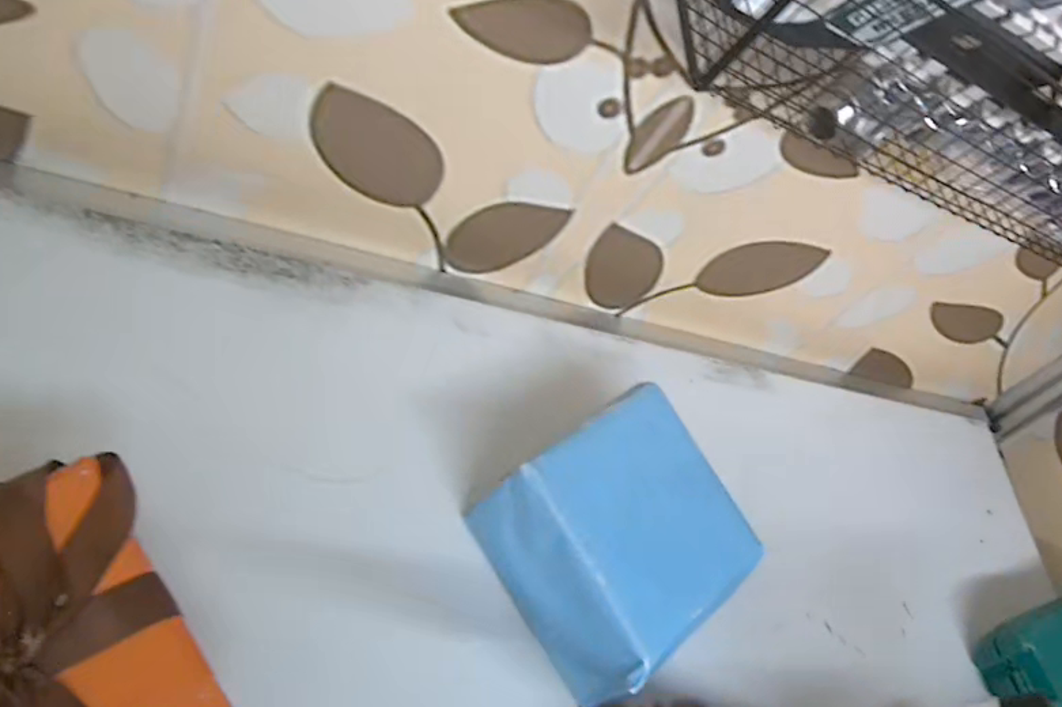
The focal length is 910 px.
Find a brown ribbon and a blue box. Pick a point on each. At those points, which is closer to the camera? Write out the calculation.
Brown ribbon: at (34, 619), depth: about 35.4 cm
Blue box: at (615, 533), depth: about 53.7 cm
Comparison: 35.4 < 53.7
Closer: brown ribbon
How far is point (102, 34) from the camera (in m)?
0.506
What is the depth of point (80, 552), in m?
0.380
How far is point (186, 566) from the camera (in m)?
0.473
